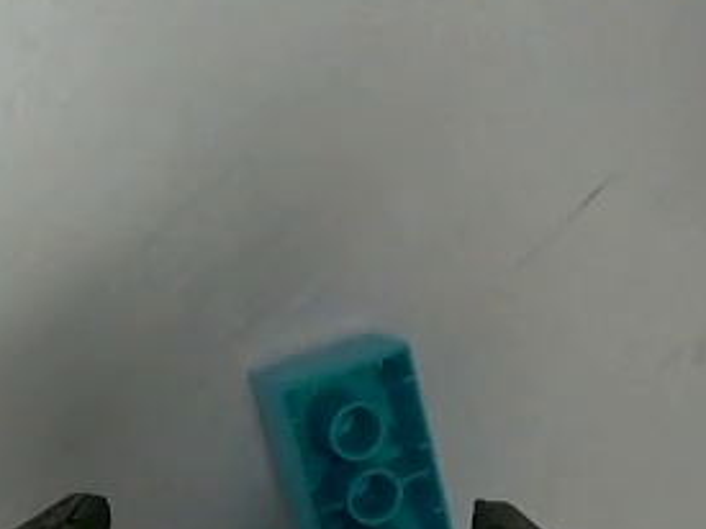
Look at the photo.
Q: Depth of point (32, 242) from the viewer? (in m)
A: Roughly 0.212 m
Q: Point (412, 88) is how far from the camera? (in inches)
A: Roughly 9.5 in
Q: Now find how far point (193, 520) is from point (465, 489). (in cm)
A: Roughly 7.1 cm
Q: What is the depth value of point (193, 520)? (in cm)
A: Roughly 23.0 cm
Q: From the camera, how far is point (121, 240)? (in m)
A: Roughly 0.219 m
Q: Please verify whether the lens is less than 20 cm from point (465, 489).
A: No
